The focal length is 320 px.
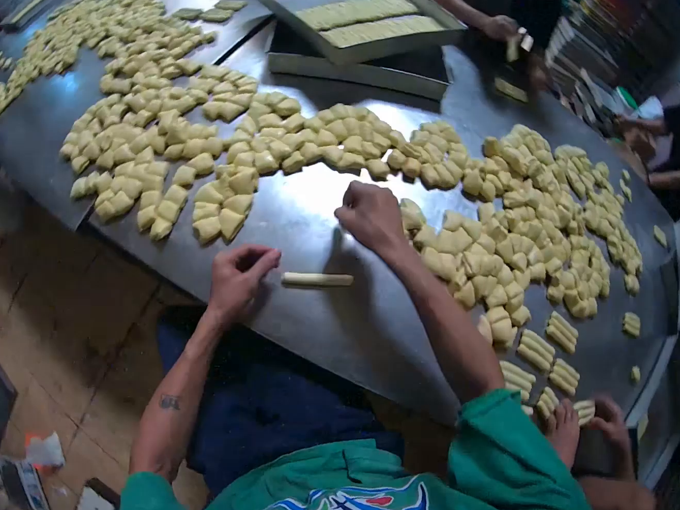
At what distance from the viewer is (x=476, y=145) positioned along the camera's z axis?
66.6 centimetres

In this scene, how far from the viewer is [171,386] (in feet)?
1.07

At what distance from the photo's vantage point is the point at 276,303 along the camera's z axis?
0.47m

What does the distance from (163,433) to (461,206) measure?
602mm

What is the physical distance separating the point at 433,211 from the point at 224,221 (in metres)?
0.36

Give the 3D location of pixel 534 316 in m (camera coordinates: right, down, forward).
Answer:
(0.373, 0.115, 0.516)

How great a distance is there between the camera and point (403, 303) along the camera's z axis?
47.9 centimetres

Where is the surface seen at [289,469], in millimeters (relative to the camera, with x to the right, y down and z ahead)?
(-64, 323, 394)

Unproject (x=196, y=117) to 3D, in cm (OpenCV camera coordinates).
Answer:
(-28.0, -27.7, 54.6)

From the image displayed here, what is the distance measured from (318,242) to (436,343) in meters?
0.24

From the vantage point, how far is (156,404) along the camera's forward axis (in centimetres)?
31.4

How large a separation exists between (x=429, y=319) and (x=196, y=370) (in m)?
0.29

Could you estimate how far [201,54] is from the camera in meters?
0.60

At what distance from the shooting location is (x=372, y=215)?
382 mm

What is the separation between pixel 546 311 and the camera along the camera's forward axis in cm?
52.6

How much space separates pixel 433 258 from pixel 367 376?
0.22 m

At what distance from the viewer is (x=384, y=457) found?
1.356ft
